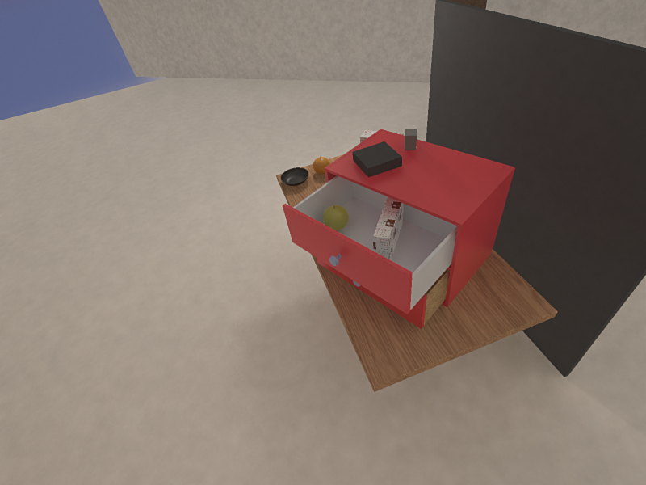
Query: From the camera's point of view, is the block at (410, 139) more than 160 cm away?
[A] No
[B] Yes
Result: [A]
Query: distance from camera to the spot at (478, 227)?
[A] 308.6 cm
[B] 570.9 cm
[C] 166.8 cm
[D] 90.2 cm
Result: [D]
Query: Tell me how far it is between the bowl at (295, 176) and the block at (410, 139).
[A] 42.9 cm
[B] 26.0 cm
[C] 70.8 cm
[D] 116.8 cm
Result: [C]
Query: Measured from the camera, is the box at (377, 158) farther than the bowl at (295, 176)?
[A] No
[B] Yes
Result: [A]
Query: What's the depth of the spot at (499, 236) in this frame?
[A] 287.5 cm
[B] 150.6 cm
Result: [B]
